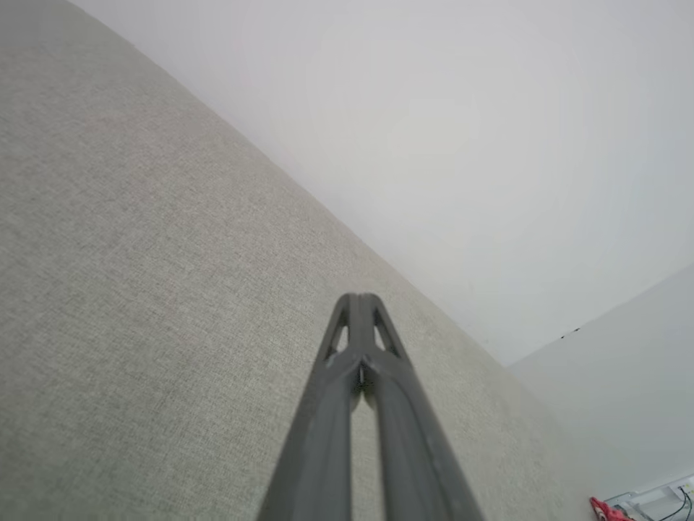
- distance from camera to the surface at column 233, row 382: 21.1 centimeters
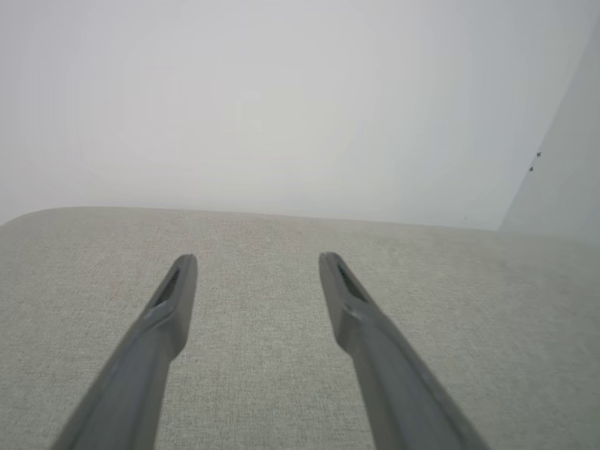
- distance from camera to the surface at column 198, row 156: 59.5 centimeters
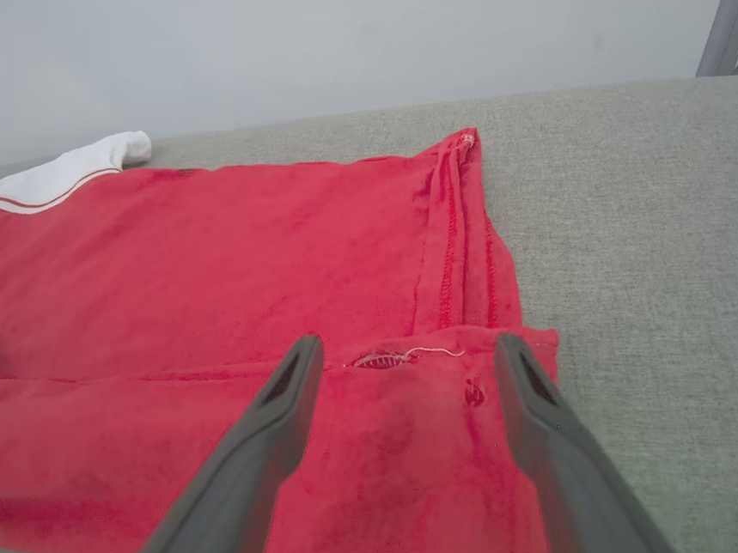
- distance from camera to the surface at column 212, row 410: 17.2 centimeters
